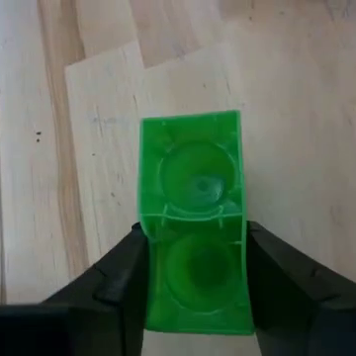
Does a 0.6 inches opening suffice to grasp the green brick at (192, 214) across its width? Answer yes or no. No.
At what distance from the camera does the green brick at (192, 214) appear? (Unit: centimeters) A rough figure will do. 10
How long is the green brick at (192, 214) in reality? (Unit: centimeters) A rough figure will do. 7
